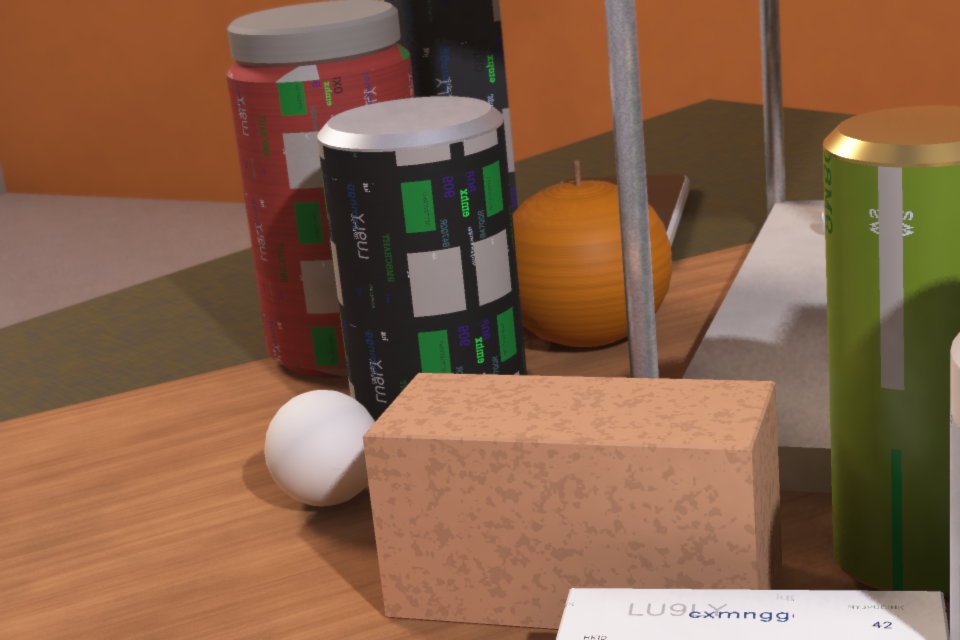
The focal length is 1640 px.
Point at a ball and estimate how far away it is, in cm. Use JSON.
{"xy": [319, 447], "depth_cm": 54.5}
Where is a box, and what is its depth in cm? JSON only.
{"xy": [570, 492], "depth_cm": 45.6}
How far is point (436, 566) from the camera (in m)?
0.478
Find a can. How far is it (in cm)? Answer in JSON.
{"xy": [422, 243], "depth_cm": 56.0}
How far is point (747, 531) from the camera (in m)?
0.444
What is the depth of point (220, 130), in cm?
415.4
